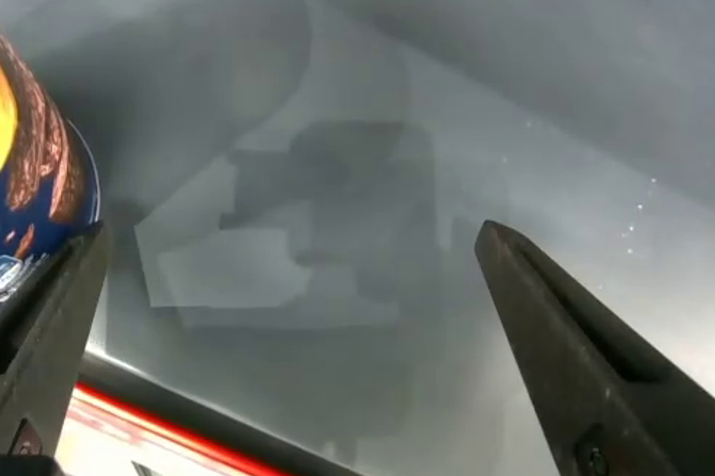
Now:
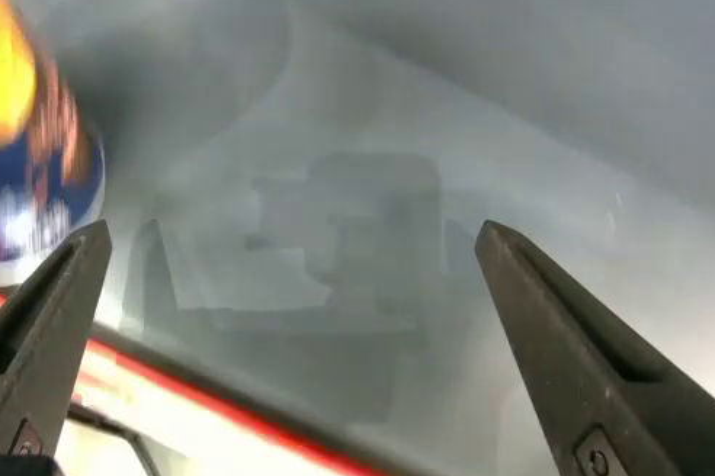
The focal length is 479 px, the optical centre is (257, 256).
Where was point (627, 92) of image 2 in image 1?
[651, 98]
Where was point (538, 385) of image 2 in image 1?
on the gripper
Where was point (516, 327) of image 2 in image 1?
on the gripper
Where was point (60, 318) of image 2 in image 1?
on the gripper
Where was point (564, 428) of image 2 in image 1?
on the gripper
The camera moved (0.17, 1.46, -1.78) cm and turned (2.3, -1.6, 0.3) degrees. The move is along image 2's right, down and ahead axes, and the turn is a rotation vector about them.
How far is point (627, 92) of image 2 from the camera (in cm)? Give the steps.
Match in image 1: (651, 98)
Lens distortion: small
Corrected for the turn = (651, 98) rotated by (-2.3, 1.6, -0.3) degrees = (668, 113)
Disparity in x = 668 − 627 = 41 px
Pixels from centre = 668 − 257 = 411 px
Depth = (focal length × move right − pixels from centre × move ahead) / disparity = (479 × 0.17 − 411 × (-1.78)) / 41 = (81.43 − (-731.58)) / 41 = 813.01 / 41 = 19.8 cm
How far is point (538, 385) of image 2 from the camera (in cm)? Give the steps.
Match in image 1: it moves with the camera, so can't triangulate
Depth by eye ≈ 9.8 cm
